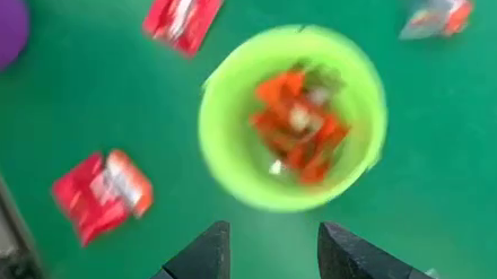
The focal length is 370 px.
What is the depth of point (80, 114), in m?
0.465
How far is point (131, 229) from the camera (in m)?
0.450
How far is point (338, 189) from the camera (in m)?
0.288
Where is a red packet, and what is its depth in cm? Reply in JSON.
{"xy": [186, 5], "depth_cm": 42.5}
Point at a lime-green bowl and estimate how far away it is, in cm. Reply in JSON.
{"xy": [236, 155], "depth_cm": 36.1}
